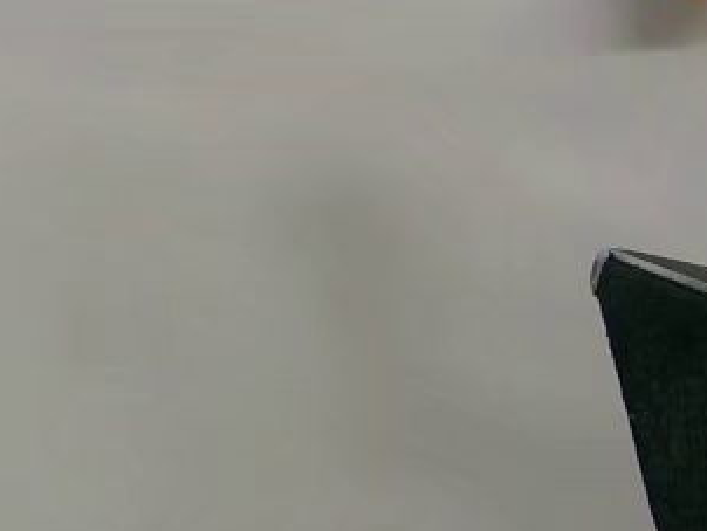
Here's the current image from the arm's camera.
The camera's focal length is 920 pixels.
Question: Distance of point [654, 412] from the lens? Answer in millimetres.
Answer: around 94 millimetres

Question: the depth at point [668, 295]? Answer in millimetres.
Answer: around 92 millimetres

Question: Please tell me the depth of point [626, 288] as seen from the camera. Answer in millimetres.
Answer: around 102 millimetres

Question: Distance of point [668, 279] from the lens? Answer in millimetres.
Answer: around 93 millimetres

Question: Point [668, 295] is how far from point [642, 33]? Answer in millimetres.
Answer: around 128 millimetres

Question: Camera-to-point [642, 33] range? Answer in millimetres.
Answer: around 205 millimetres

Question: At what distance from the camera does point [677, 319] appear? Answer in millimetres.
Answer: around 90 millimetres

